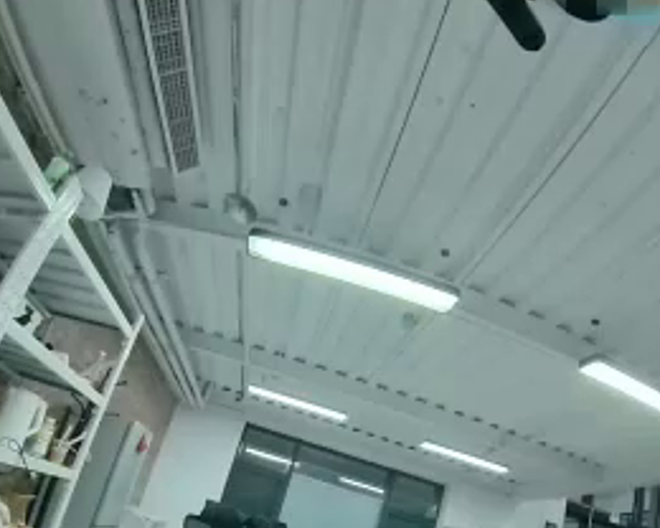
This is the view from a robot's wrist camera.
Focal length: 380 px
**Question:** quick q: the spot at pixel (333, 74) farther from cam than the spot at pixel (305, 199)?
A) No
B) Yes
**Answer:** A) No

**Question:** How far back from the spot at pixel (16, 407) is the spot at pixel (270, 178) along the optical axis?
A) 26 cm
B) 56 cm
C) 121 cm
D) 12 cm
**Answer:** C) 121 cm

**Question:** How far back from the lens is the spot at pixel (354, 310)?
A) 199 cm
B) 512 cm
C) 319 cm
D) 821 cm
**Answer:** C) 319 cm

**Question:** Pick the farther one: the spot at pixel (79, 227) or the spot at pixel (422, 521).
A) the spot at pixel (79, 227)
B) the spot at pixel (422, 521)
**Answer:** B) the spot at pixel (422, 521)

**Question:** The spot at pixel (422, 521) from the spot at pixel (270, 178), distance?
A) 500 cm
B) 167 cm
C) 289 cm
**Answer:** A) 500 cm

